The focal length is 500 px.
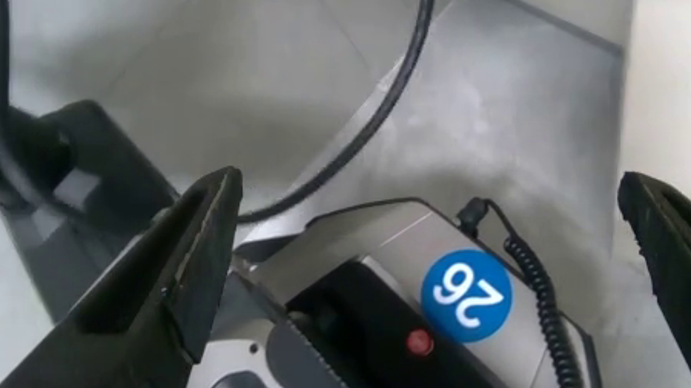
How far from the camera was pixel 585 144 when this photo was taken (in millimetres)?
729

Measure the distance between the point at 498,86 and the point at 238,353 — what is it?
2.046 feet

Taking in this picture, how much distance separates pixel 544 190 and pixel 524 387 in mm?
328

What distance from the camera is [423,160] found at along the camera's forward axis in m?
0.848

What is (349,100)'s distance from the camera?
91.8 centimetres

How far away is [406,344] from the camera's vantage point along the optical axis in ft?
1.900

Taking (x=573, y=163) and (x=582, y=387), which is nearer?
(x=582, y=387)

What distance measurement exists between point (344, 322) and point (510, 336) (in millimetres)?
201

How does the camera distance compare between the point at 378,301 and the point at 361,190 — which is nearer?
the point at 378,301

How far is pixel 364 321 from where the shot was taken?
0.611 m

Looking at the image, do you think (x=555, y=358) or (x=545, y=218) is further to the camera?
(x=545, y=218)

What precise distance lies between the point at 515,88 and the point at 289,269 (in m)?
0.465

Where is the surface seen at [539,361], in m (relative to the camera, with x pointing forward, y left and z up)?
(0.519, -0.209, -0.180)

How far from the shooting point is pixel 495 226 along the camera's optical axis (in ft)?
2.159

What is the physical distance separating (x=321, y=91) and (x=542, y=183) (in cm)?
39.7

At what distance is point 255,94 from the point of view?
31.38 inches

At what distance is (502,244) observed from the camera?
645 millimetres

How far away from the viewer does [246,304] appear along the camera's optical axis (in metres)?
0.413

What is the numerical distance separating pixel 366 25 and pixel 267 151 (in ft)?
0.885

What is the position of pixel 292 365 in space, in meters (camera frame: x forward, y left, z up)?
(0.379, 0.038, -0.128)

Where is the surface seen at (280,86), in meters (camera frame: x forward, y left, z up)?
(0.816, 0.100, 0.170)
